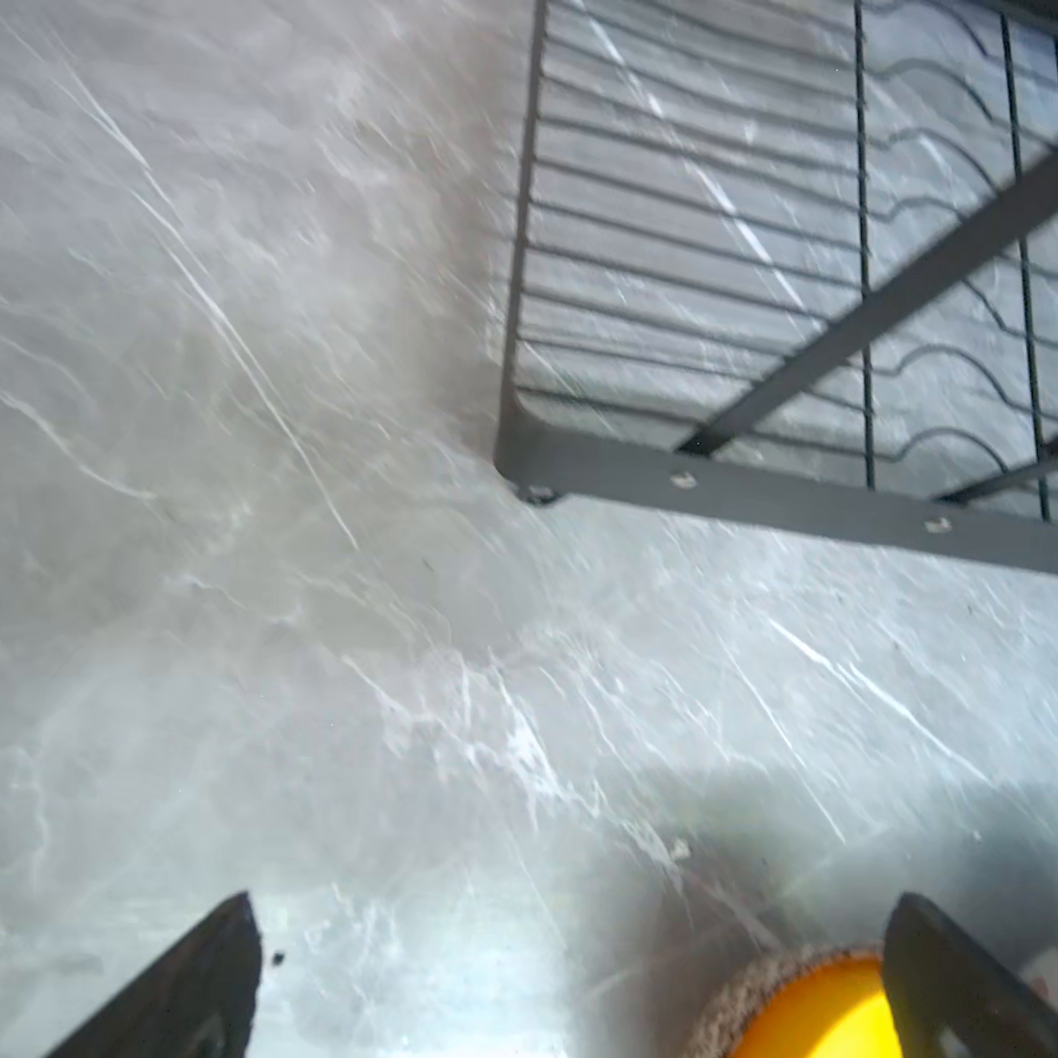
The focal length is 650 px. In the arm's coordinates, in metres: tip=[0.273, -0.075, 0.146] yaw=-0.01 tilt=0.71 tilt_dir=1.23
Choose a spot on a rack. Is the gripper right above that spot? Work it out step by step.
Rack: at (917, 261)
Spot straight below the gripper: (463, 802)
Offset right in the picture ≈ 0.058 m
Offset up in the picture ≈ 0.102 m
Picture right, in the arm's axes = (cos(yaw), sin(yaw)) = (cos(-0.01), sin(-0.01)) = (1.000, -0.010)
Picture up, in the arm's axes = (-sin(yaw), cos(yaw)) = (0.010, 1.000)
Move = offset right × picture right + offset up × picture up = 0.058 × (1.000, -0.010) + 0.102 × (0.010, 1.000) = (0.059, 0.101) m
Target = tip + move = (0.273, -0.075) + (0.059, 0.101) = (0.332, 0.026) m
Distance to move = √(0.059² + 0.101²) = 0.117 m
Lined up (within 0.02 m)? 0.117 ≥ 0.02, so no
